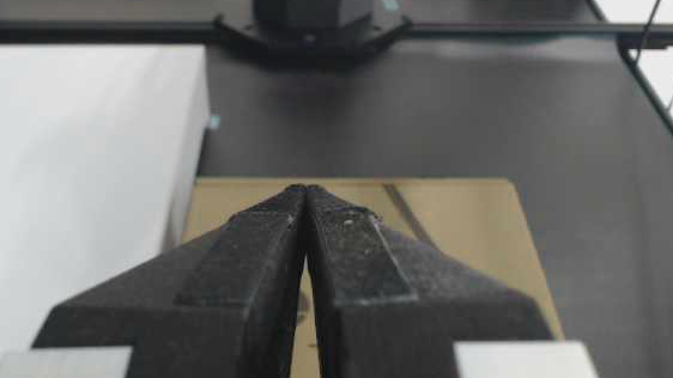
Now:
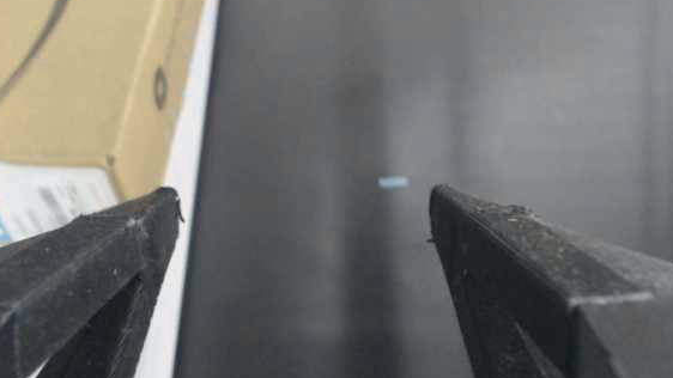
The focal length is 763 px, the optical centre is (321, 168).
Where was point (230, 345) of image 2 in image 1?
out of view
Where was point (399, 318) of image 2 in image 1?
out of view
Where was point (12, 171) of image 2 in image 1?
out of view
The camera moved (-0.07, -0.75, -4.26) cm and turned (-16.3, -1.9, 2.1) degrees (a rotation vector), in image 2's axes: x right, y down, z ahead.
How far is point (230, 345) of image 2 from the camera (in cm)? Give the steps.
In image 1: out of view, so can't triangulate
Depth ≈ 50.0 cm
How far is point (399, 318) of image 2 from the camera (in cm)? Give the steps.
In image 1: out of view, so can't triangulate
Depth ≈ 50.0 cm
